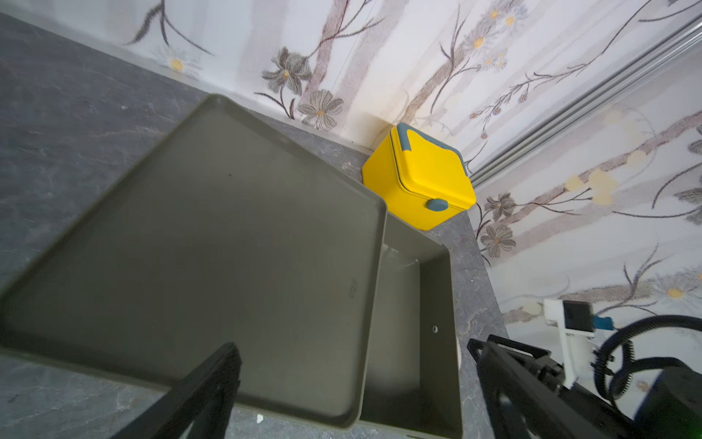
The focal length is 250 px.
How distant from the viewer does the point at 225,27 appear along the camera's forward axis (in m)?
0.432

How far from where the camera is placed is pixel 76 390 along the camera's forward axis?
24.0 cm

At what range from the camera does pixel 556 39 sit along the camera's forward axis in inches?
21.21

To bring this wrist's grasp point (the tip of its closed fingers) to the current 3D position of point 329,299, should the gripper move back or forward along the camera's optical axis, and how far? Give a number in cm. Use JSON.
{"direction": "forward", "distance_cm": 10.5}

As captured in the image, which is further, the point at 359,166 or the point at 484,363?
the point at 359,166

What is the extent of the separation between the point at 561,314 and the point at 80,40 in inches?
30.68

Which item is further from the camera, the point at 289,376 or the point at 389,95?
the point at 389,95

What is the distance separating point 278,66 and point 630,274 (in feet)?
2.931

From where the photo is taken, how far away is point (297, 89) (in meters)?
0.544

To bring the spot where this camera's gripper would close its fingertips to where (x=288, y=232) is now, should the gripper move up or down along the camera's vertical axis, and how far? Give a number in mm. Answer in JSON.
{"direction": "up", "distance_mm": 38}

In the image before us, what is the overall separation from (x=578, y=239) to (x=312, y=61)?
782mm

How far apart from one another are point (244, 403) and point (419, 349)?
0.723ft

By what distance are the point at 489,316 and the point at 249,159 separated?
2.297 feet

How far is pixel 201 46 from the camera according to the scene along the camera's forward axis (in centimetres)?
44.8

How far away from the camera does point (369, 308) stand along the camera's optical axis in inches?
8.34

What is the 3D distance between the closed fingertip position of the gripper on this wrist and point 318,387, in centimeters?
9.8

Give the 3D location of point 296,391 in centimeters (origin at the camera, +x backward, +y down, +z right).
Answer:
(-16.1, 10.8, -4.0)

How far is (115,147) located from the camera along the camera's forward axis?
0.347 m

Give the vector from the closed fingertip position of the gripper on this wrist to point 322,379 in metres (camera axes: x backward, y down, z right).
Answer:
(-0.077, 0.056, -0.024)

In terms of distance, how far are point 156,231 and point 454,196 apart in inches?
19.62

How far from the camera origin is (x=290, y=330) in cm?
17.6

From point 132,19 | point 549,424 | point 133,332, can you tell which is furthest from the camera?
point 132,19

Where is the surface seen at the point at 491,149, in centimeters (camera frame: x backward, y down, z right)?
(-81.8, -21.0, 45.0)

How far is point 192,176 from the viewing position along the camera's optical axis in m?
0.184

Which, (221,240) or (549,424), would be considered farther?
(221,240)

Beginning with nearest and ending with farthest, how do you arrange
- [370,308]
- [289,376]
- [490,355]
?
[490,355] → [289,376] → [370,308]

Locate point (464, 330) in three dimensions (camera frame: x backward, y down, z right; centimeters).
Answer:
(-58.3, 25.3, 25.7)
